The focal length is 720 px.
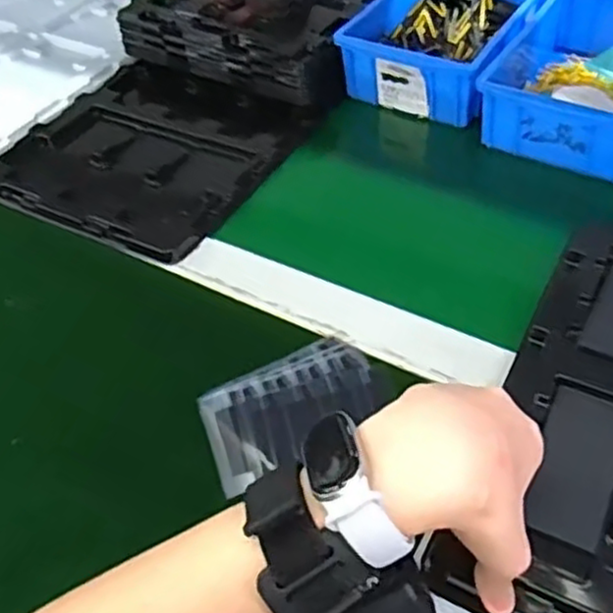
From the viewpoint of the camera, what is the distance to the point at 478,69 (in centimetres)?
57.7

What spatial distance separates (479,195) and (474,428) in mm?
421

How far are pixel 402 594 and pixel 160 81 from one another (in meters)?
0.583

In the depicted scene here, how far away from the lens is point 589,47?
2.206 ft

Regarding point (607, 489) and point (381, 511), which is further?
point (607, 489)

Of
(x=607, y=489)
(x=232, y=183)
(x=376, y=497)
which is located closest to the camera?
(x=376, y=497)

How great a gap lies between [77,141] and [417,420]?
499 mm

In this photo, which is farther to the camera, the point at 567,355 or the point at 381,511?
the point at 567,355

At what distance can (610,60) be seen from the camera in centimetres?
62.3

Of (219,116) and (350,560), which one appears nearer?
(350,560)

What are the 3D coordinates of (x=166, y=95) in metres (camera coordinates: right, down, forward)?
(-0.135, -0.206, 0.708)

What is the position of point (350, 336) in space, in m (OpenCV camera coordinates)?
(0.030, 0.019, 0.479)

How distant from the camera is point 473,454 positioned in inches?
10.59

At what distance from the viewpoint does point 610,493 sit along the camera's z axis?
1.212 feet

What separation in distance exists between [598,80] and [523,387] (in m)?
0.350

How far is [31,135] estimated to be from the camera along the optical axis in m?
0.667

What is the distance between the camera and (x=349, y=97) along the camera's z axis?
0.679 metres

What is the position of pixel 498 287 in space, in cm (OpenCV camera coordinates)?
(19.2, -1.9, 70.9)

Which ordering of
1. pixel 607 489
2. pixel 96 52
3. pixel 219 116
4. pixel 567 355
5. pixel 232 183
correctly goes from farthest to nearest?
pixel 96 52 > pixel 219 116 > pixel 232 183 > pixel 567 355 > pixel 607 489

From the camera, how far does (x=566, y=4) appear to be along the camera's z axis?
66.7 cm

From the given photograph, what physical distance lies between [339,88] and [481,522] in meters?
0.491

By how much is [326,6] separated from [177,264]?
36.9cm

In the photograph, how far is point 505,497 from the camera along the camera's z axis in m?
0.281
